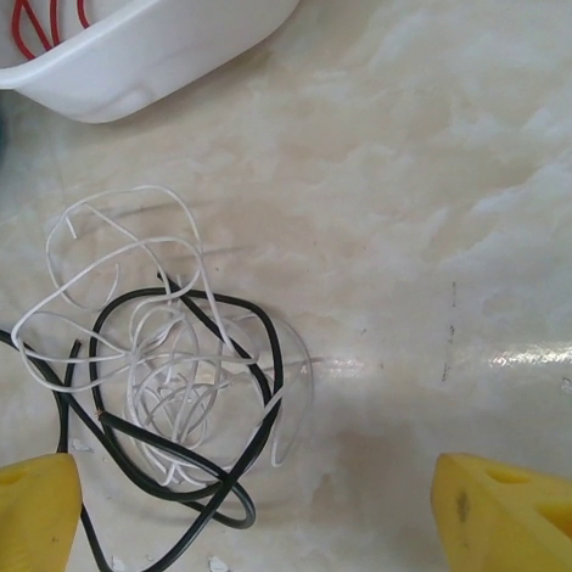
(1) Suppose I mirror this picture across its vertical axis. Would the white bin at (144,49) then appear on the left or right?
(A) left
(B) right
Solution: (B) right
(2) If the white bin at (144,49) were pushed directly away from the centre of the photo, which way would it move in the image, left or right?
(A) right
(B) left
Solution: (B) left
